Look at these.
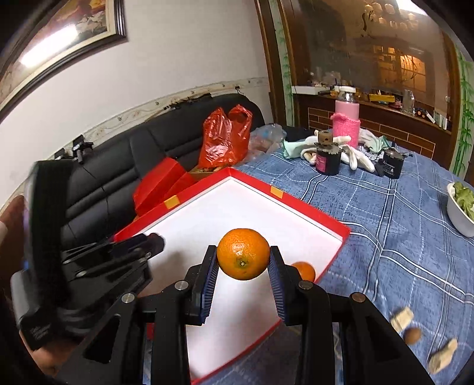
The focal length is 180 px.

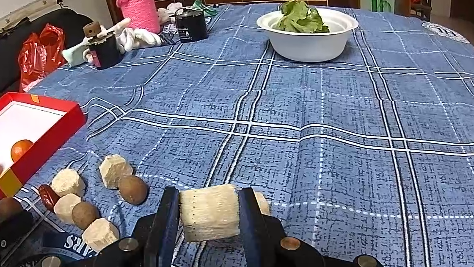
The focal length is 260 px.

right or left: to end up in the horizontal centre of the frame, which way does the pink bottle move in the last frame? right
